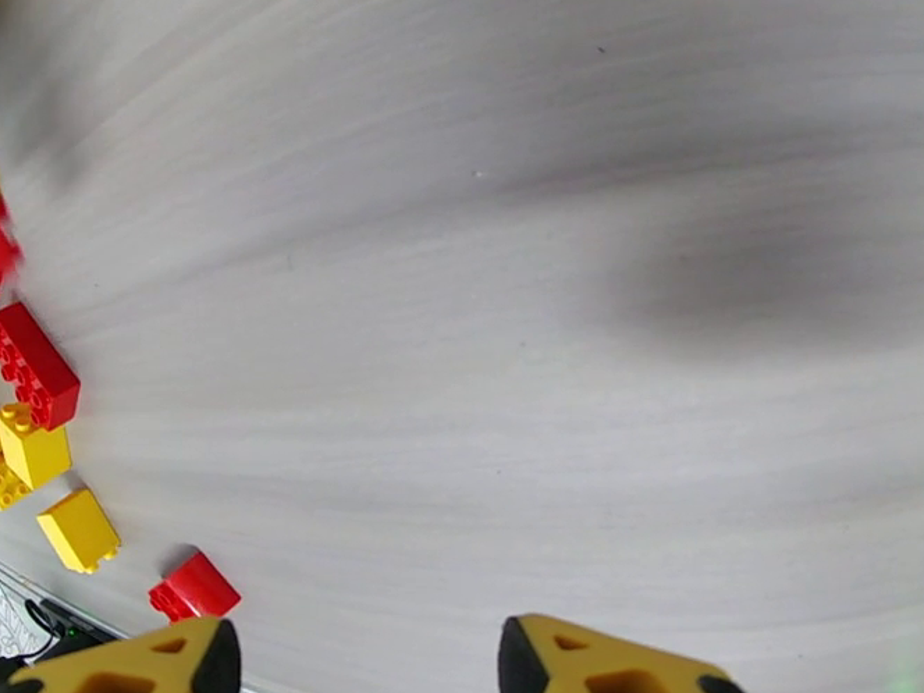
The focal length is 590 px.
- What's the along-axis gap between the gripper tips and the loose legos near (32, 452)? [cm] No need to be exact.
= 16
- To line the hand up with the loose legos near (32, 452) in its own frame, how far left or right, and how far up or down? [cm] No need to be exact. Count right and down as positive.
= (-19, 9)
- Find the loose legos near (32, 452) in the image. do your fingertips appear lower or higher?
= lower
